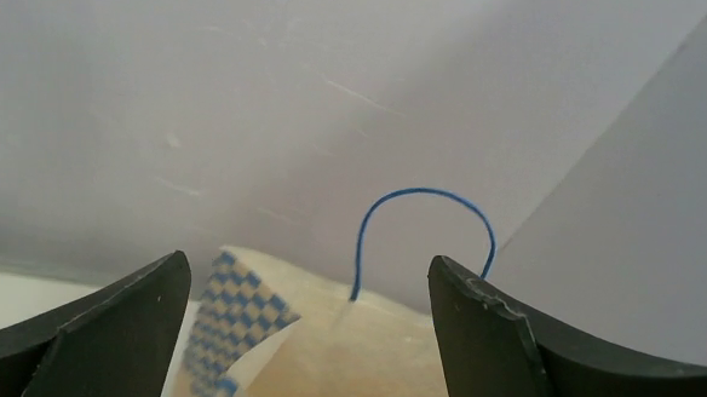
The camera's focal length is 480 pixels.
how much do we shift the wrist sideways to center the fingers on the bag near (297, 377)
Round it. Left by 2 cm.
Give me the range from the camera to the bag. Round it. Around 42 cm.
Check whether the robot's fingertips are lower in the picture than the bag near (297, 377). No.
